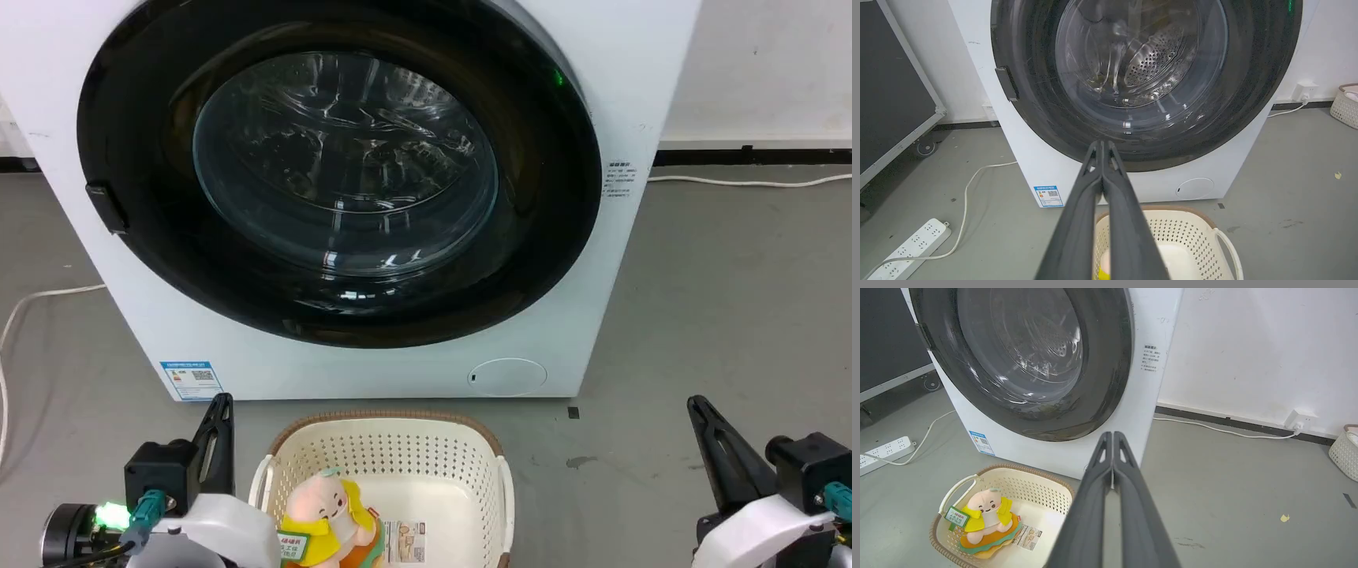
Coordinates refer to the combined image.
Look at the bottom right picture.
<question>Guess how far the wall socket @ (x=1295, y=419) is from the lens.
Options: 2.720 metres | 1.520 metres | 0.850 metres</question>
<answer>0.850 metres</answer>
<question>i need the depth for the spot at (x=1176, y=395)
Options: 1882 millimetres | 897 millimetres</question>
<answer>897 millimetres</answer>
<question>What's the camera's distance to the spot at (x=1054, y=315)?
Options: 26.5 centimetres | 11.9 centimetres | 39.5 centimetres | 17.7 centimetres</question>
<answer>39.5 centimetres</answer>
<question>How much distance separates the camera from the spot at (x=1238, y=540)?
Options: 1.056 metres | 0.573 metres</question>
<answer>0.573 metres</answer>
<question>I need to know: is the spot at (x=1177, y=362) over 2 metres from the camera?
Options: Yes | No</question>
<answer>No</answer>
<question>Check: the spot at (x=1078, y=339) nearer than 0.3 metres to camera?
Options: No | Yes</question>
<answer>No</answer>
